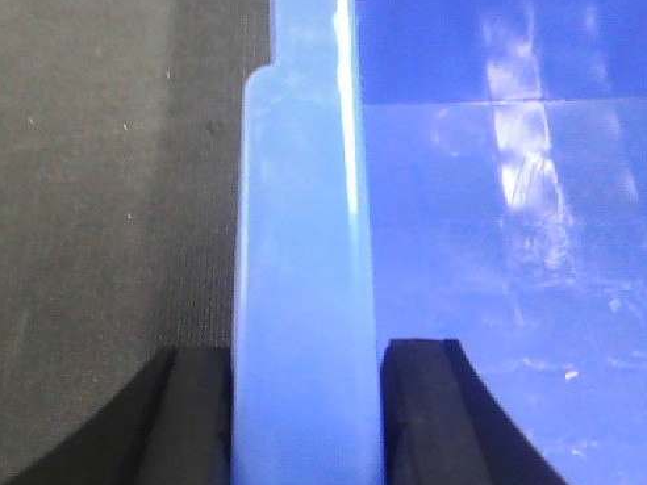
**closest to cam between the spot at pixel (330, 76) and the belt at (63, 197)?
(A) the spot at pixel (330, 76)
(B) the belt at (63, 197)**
A

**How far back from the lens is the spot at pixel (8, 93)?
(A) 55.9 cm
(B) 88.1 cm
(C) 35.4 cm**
C

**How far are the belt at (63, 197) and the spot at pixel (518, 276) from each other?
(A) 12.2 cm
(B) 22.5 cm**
B

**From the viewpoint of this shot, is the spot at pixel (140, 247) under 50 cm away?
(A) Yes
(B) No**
A

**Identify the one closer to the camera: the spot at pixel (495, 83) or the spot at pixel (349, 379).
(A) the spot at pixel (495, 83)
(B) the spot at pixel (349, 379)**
B

